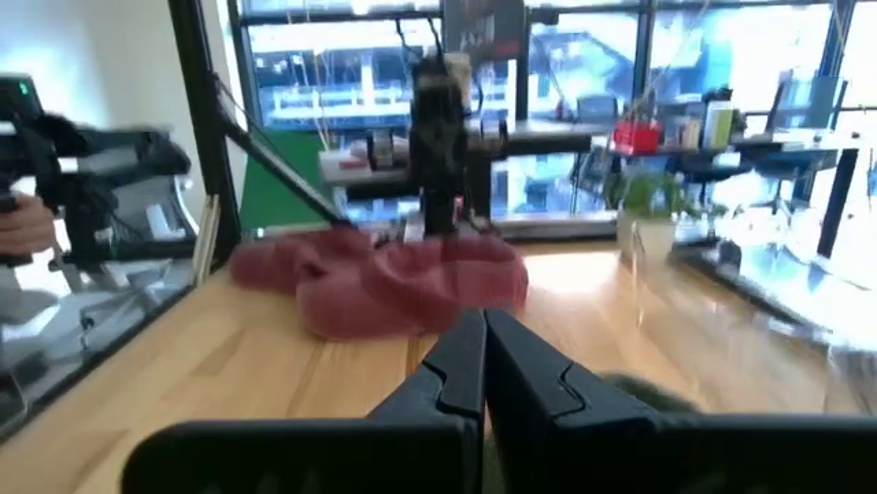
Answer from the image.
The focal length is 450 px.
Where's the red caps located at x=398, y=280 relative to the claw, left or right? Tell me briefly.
My answer: left.
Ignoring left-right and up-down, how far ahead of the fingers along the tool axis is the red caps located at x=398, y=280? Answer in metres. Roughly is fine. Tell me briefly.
Close to 0.36 m.
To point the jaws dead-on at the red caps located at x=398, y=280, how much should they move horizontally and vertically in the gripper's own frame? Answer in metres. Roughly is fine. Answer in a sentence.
Shift 0.06 m left and 0.15 m down.
